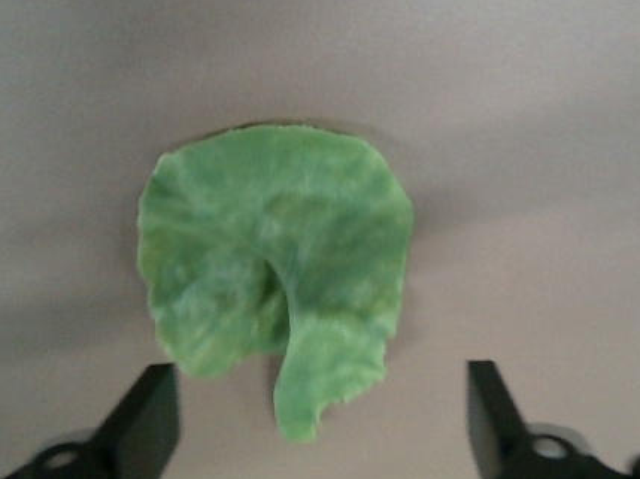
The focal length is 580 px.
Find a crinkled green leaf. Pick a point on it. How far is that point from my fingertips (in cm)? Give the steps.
Where the fingertips would meet: at (323, 376), depth ≈ 16.4 cm
Crinkled green leaf: at (276, 227), depth ≈ 21.9 cm
Forward = object depth - fingertip depth = 21.9 - 16.4 = 5.5 cm
Right of the fingertips ≈ -2.1 cm
Down from the fingertips ≈ -3.7 cm
Total distance = √(forward² + right² + down²) = √(5.5² + (-2.1)² + (-3.7)²) = 7.0 cm
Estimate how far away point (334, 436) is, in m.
0.28
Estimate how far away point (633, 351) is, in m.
0.27
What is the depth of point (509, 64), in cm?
20.5
